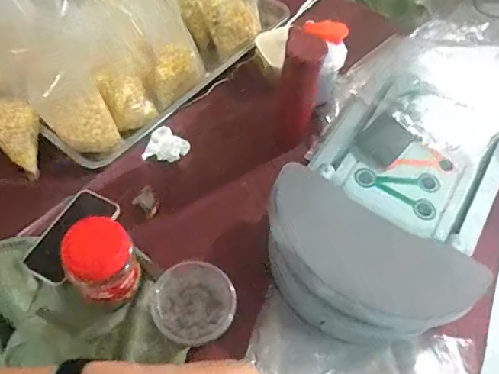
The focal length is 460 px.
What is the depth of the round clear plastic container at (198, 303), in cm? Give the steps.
Opposite edges: (192, 260), (192, 347)
Actual size ≈ 12.8 cm
Size in the image = 347 - 260 = 87 px
Distance from the camera = focal length · actual size / size in the image = 460 · 12.8 / 87 = 67.7 cm
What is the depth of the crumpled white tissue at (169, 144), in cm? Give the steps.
Opposite edges: (145, 148), (190, 148)
Actual size ≈ 8.4 cm
Size in the image = 190 - 145 = 45 px
Distance from the camera = focal length · actual size / size in the image = 460 · 8.4 / 45 = 85.9 cm
